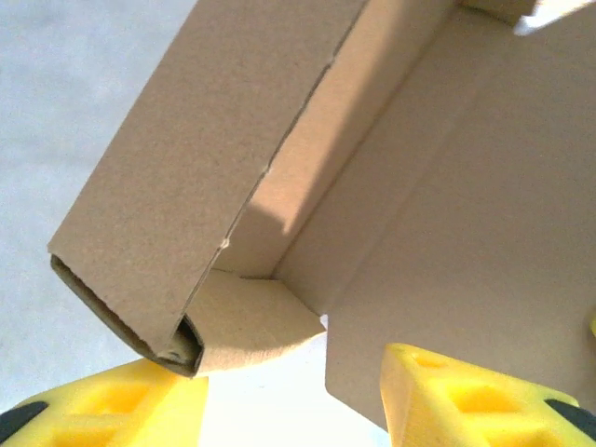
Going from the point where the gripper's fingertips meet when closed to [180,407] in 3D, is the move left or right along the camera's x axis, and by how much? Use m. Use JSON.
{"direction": "left", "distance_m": 0.023}

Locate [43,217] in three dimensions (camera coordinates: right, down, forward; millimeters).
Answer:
(-202, -6, 293)

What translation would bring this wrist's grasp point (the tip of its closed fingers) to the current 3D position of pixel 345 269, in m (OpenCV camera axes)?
(0.029, -0.009, 0.119)

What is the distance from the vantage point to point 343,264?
211 millimetres

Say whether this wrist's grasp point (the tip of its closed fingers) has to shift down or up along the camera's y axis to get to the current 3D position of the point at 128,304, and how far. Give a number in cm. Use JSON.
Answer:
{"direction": "up", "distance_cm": 2.0}

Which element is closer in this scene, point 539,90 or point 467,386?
point 467,386

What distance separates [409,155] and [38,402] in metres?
0.20

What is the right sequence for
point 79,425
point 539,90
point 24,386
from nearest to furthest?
point 79,425 < point 539,90 < point 24,386

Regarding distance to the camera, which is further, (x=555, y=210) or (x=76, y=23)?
(x=76, y=23)

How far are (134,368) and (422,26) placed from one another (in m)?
0.21

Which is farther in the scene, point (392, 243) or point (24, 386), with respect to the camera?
point (24, 386)

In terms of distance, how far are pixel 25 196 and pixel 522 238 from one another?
35.4 centimetres

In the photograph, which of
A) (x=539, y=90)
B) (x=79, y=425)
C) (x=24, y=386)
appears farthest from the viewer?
(x=24, y=386)

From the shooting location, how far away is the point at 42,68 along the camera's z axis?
11.43 inches

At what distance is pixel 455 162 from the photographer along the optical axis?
0.21 m

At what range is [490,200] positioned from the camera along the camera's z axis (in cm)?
20.7

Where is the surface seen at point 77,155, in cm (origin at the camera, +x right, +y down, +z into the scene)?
(-18.0, -5.8, 30.4)

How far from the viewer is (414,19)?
189 mm

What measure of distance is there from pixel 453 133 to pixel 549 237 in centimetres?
8.0

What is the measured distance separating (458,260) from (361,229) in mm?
58

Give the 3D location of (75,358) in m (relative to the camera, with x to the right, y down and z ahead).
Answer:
(-0.183, 0.113, 0.306)

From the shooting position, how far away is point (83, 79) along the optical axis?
30.4 cm

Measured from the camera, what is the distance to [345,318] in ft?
0.69

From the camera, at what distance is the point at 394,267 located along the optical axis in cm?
20.9

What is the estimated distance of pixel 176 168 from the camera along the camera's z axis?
0.07 metres

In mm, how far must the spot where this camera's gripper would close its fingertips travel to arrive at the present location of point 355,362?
130

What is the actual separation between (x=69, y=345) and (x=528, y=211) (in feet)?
1.16
